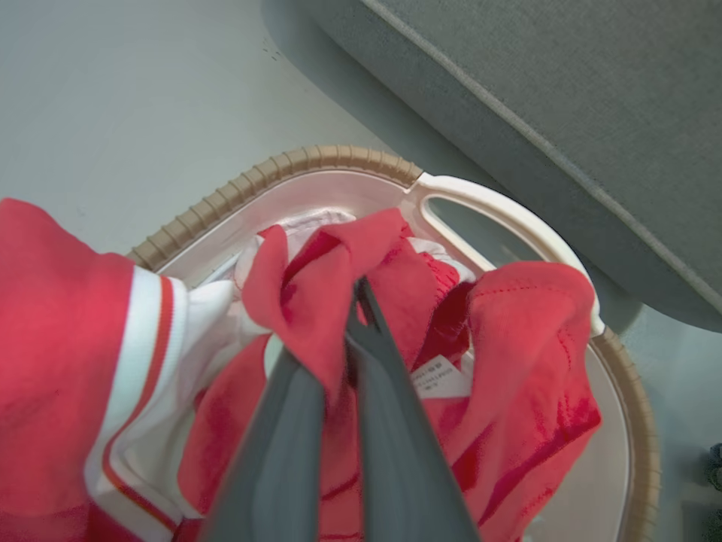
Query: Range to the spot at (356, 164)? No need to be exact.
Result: 7 in
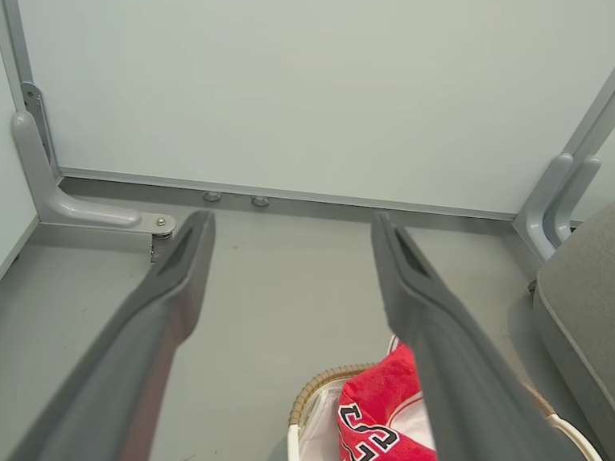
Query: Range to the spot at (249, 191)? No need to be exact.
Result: 30 in
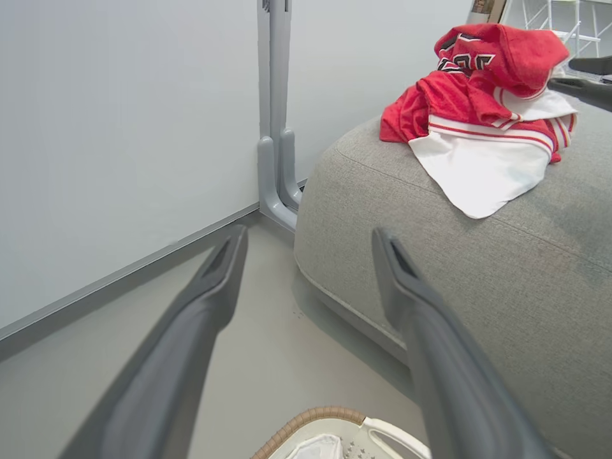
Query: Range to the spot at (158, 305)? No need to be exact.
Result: 21 in
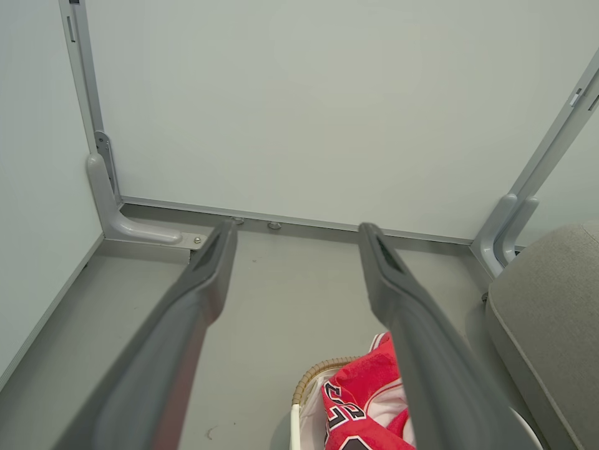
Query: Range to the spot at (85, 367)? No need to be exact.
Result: 16 in
